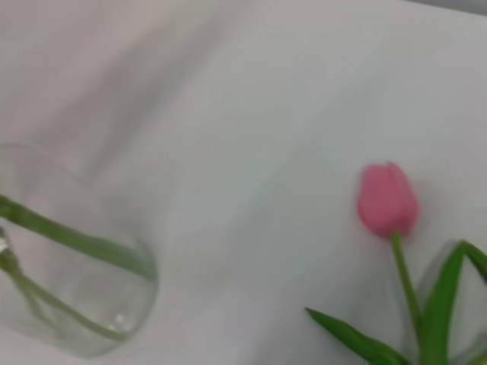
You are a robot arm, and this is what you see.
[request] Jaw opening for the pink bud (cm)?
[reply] 3.3 centimeters
